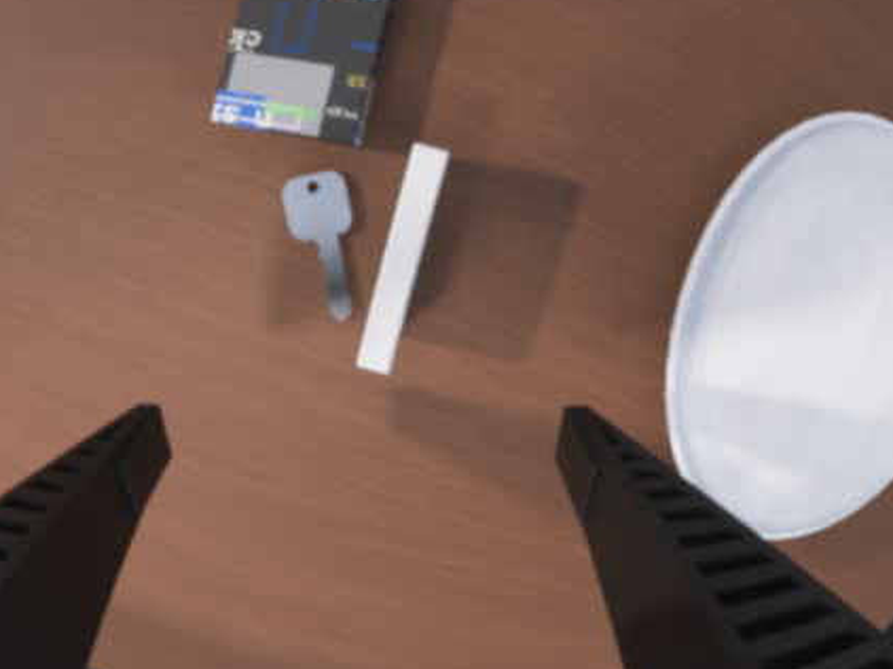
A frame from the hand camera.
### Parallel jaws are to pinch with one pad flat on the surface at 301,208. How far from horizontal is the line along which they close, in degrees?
90

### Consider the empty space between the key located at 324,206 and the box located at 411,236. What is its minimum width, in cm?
0.6

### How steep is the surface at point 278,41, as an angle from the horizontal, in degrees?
0

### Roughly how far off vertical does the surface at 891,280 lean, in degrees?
90

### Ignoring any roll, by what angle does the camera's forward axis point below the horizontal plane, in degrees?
73

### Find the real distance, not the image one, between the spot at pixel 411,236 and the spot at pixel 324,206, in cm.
4.4

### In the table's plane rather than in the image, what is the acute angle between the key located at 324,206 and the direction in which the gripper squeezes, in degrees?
79

